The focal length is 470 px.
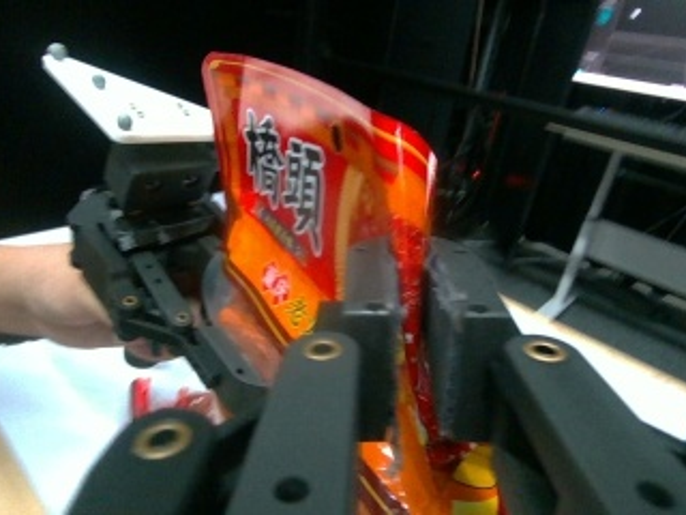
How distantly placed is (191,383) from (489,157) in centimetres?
204.8

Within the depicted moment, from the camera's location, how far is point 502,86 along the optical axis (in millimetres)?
1901

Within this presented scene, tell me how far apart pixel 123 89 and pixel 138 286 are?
87 mm

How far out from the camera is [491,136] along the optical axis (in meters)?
2.163

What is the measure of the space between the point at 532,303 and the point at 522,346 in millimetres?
1943

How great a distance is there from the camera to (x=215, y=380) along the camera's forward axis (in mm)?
187

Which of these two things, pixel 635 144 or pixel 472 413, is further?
pixel 635 144

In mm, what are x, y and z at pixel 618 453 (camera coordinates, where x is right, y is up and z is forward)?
(31, -22, 50)

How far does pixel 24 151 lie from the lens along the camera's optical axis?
1088 mm

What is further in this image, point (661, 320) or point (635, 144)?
point (661, 320)

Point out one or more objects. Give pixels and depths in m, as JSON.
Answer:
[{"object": "bag", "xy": [324, 202], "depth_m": 0.134}]

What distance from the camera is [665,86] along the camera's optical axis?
4.604 feet

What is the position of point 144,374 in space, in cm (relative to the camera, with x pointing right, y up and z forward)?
(-17.8, -10.5, 42.4)

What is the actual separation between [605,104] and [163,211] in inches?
65.97

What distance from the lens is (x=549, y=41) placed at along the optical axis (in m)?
1.695

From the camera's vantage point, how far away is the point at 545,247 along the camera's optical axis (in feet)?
7.178

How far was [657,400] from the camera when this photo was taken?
47.6cm

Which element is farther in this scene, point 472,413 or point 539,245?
point 539,245
